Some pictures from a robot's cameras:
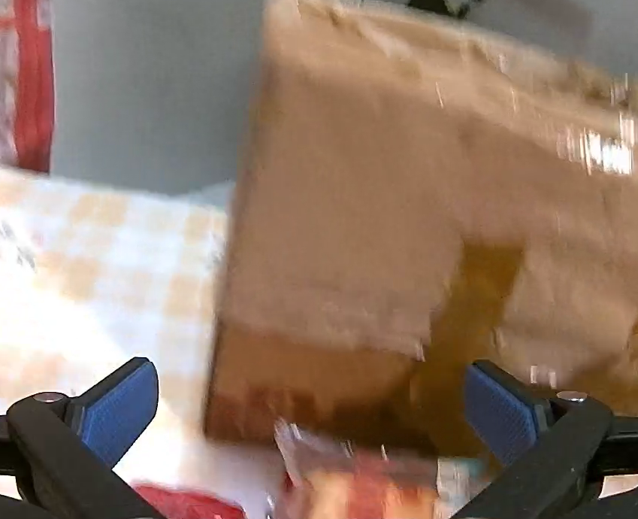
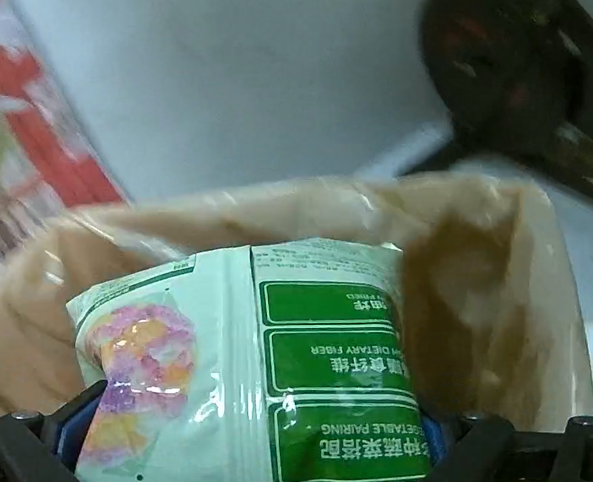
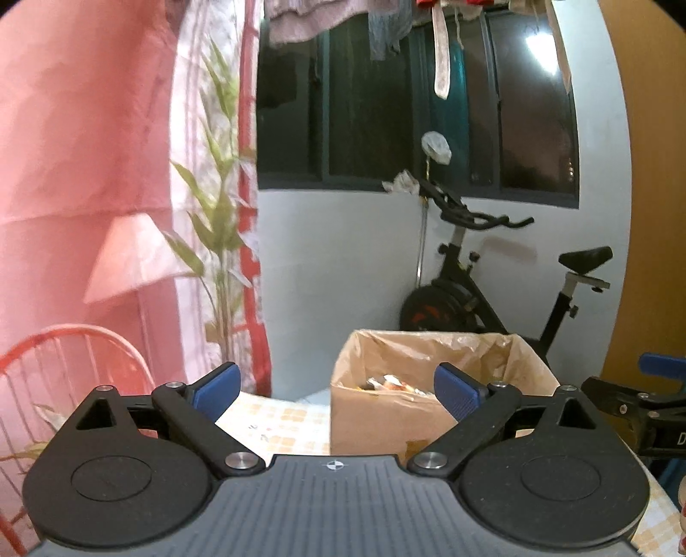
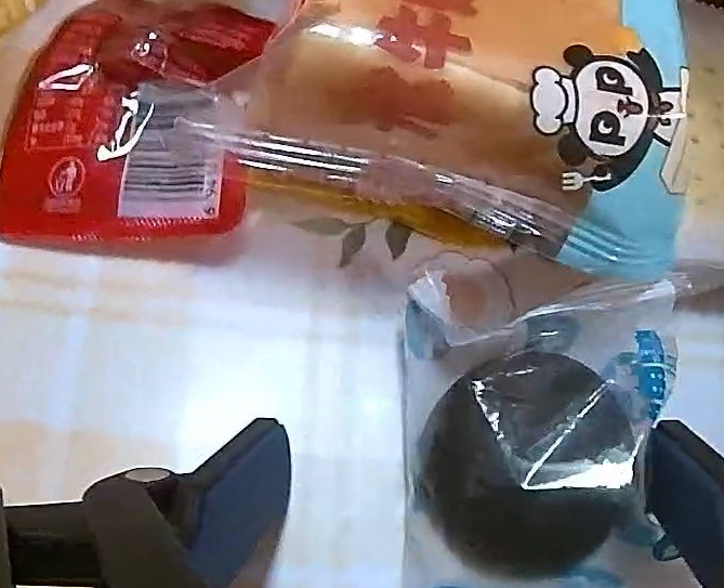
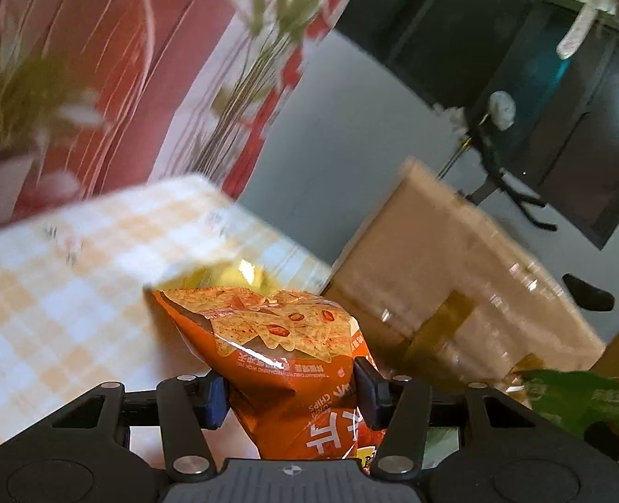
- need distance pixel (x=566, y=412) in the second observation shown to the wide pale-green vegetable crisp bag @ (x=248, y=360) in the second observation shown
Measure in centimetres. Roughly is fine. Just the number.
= 9
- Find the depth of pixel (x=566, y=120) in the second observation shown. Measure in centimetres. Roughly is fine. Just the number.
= 108
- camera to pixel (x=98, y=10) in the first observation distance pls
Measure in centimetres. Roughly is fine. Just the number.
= 101
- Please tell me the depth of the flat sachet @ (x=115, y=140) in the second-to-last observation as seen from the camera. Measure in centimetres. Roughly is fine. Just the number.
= 18
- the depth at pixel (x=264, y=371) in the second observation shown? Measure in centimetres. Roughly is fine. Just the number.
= 10
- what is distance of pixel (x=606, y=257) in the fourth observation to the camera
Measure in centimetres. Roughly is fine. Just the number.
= 15
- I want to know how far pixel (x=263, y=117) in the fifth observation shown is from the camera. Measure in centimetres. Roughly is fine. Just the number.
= 78
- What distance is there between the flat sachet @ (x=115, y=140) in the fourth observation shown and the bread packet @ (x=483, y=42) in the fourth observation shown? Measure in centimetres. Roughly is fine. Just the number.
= 9
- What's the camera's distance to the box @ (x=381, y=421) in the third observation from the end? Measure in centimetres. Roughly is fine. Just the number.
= 36
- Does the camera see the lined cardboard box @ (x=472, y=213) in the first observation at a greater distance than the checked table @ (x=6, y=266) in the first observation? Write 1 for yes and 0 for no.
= 0
